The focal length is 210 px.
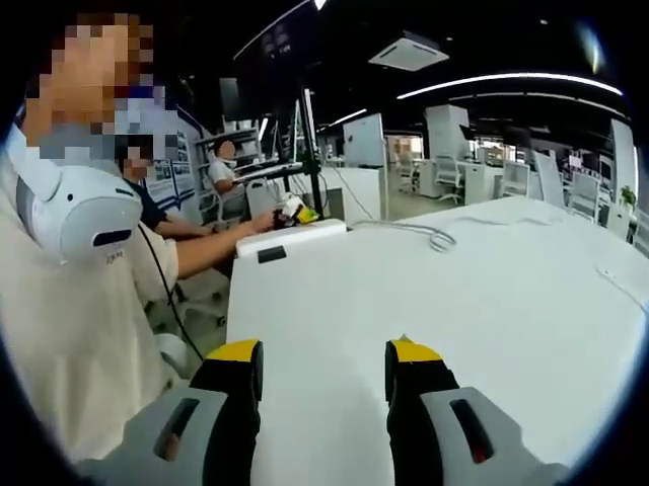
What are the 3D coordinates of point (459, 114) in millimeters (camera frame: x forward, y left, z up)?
(4229, -3796, 3695)

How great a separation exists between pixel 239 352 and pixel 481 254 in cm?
36.5

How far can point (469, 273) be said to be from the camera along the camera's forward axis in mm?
247

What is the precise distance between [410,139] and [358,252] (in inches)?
228.21

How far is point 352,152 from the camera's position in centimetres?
264.8

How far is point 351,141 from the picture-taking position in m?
2.60

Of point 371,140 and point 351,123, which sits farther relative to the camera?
point 351,123

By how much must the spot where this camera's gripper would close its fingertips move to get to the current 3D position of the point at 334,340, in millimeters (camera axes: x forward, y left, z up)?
(58, 2, -32)

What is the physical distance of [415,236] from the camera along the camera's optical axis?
385 mm

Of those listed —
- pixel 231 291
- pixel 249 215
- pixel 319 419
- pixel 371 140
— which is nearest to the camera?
pixel 319 419

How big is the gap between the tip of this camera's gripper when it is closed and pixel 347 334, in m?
0.07

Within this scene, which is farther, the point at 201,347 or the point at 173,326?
the point at 173,326

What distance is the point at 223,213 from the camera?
7.008 ft

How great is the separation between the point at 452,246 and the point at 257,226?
43.6 centimetres

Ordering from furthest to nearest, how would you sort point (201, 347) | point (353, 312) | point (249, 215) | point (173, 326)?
point (249, 215) → point (173, 326) → point (201, 347) → point (353, 312)

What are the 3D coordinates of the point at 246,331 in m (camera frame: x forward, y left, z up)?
(0.204, 0.082, -0.090)

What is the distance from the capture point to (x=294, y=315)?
225 mm

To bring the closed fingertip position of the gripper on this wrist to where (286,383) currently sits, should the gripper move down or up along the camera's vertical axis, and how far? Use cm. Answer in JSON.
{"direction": "down", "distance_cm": 5.4}

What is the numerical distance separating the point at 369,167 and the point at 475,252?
89.41 inches

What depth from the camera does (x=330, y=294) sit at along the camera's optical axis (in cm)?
25.4

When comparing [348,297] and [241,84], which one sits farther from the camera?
[241,84]

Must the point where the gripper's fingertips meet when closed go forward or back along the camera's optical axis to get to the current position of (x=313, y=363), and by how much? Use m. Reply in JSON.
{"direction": "forward", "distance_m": 0.034}

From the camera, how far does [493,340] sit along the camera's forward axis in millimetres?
140

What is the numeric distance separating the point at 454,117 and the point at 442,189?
2.88 metres

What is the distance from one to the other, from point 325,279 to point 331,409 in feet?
0.59

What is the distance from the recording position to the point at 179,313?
3.886ft

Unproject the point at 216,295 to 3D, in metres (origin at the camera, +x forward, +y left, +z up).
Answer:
(1.586, 0.893, -0.403)
